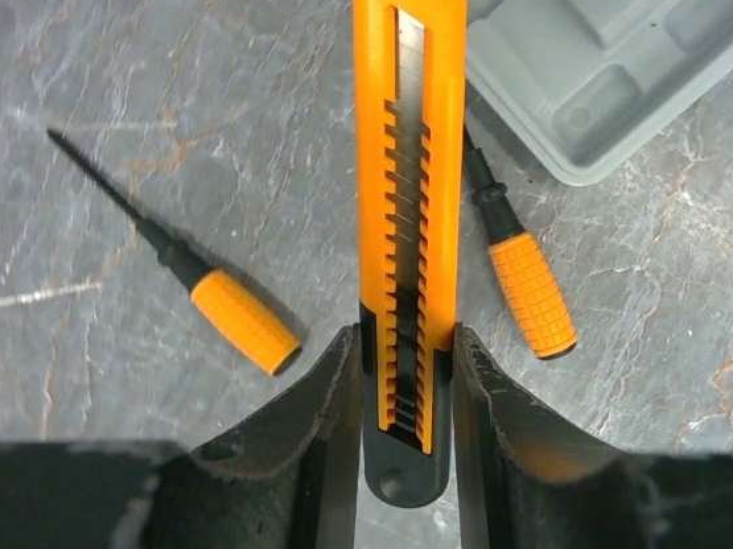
From where the picture was taken, the orange knife seen at (408, 147) is about 0.12 m away.
Between point (107, 87) and point (720, 215), the one more in the foreground is point (720, 215).
The range from the camera to point (285, 36) is 0.26 m.
Between point (692, 421) and point (223, 424), the nearer to the camera turns out to be point (692, 421).
The Euclidean distance from point (285, 36) to the orange knife seen at (408, 147) measures 0.16 m.
